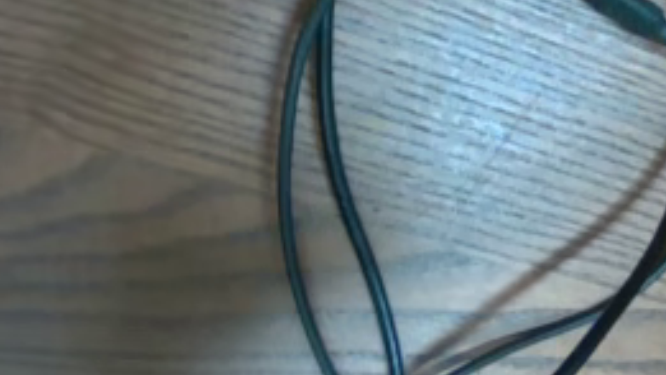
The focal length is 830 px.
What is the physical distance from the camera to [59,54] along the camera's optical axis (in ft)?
0.855

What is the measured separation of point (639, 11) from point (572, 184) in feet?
0.193

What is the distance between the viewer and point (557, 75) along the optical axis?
0.874 ft

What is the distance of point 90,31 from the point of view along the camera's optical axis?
260 mm

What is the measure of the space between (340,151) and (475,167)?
4.4 cm

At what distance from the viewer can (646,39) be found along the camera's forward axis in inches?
10.41

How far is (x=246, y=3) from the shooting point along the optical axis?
10.26 inches

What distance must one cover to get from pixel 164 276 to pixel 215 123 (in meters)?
0.050

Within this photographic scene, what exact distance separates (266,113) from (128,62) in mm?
41

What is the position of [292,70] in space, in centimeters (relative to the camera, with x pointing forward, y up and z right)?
(25.9, 3.4, -1.1)

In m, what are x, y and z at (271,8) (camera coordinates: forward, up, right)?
(0.261, 0.052, -0.017)

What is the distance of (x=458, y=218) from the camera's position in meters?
0.271

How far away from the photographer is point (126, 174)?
26.5 cm

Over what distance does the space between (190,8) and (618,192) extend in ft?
0.482

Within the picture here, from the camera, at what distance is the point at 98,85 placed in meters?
0.262

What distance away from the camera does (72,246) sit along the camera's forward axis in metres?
0.268

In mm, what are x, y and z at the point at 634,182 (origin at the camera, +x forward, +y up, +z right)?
(272, 2, 102)

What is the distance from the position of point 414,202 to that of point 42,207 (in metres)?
0.112
